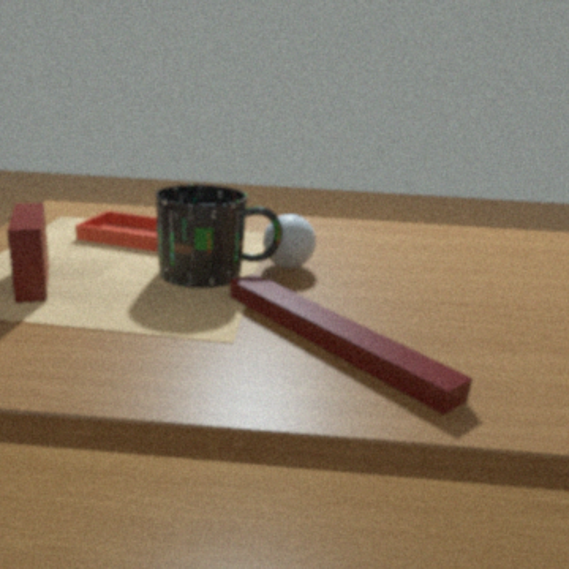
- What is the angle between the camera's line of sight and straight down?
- ~68°
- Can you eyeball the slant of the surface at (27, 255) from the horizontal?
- ~90°
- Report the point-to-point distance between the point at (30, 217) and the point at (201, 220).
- ~16.6 centimetres
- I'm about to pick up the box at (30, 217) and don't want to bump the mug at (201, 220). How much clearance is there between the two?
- ~11.3 centimetres
